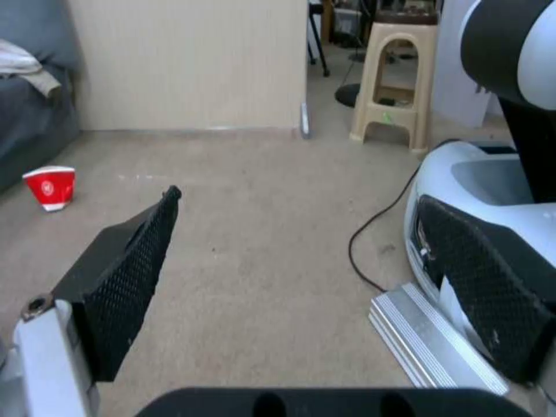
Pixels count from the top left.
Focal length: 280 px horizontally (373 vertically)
**Question:** Looking at this photo, what's the depth of the point at [32, 28]? Reply in plain English.
**Answer:** 118.8 centimeters, roughly.

**Question:** Estimate the camera's range to the point at [480, 112]. Reply in plain English.
**Answer:** It's about 153.7 centimeters away.

**Question:** So how far away from us is the point at [374, 150] in this picture? Reply in plain English.
**Answer:** The camera is 136.2 centimeters from the point at [374, 150].

**Question:** How do the point at [327, 327] and the point at [185, 205] compare, which is closer to the camera? Reply in plain English.
**Answer:** The point at [327, 327] is nearer the lens.

**Question:** what's the real distance the point at [374, 150] to the point at [327, 327]
Reply in plain English.
**Answer:** They're about 89.1 centimeters apart.

**Question:** Estimate depth: the point at [459, 170]. Reply in plain English.
**Answer:** Roughly 66.8 centimeters from the viewpoint.

**Question:** How far is the point at [399, 156] from where the picture was taken? Reply in plain English.
**Answer:** The depth is 130.7 centimeters.

**Question:** What's the length of the vector from the point at [399, 156] to the point at [480, 112]? Reply in plain English.
**Answer:** Somewhere around 62.5 centimeters.

